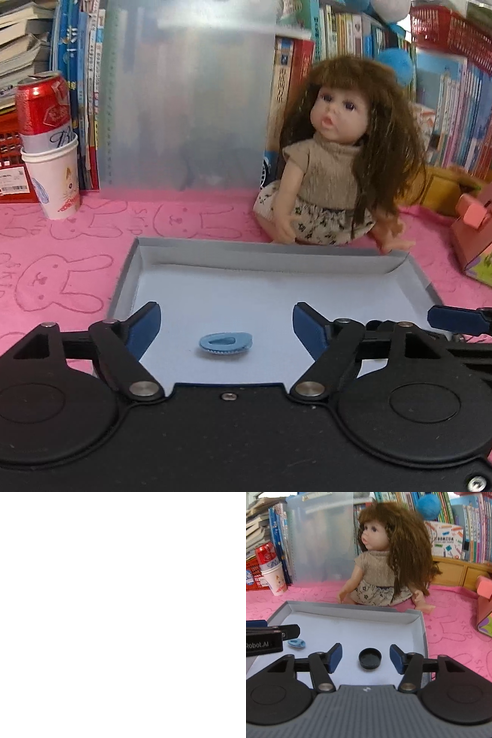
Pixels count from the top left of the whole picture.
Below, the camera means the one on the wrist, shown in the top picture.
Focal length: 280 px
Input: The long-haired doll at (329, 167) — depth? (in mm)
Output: 305 mm
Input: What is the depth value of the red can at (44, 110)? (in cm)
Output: 21.3 cm
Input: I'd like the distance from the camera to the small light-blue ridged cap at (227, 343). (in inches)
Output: 8.1 in
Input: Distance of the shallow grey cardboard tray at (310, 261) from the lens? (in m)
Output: 0.281 m
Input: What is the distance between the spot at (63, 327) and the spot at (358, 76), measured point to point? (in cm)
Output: 36.5 cm
